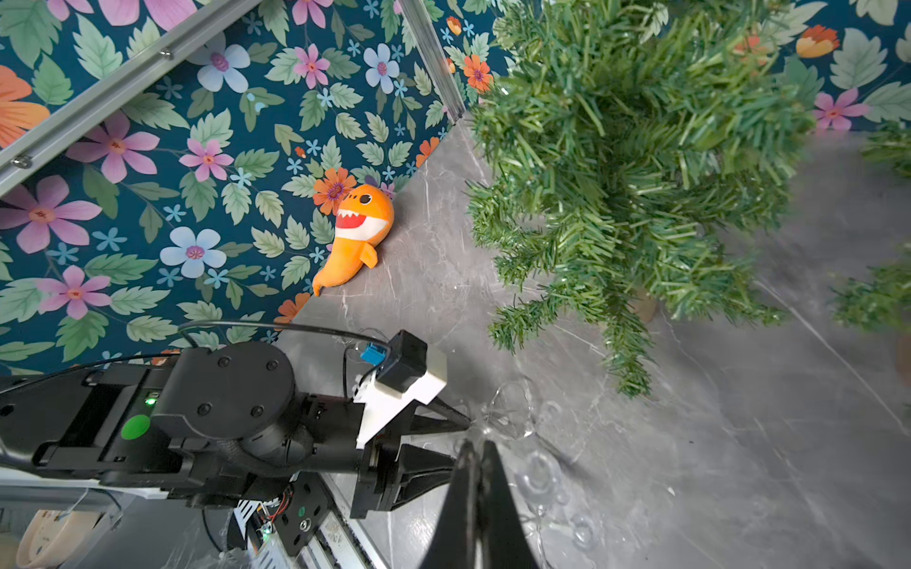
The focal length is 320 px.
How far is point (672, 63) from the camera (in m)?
0.16
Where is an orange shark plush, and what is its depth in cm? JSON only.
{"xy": [365, 216], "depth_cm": 59.8}
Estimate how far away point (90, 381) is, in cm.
23.6
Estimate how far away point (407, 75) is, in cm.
75.6
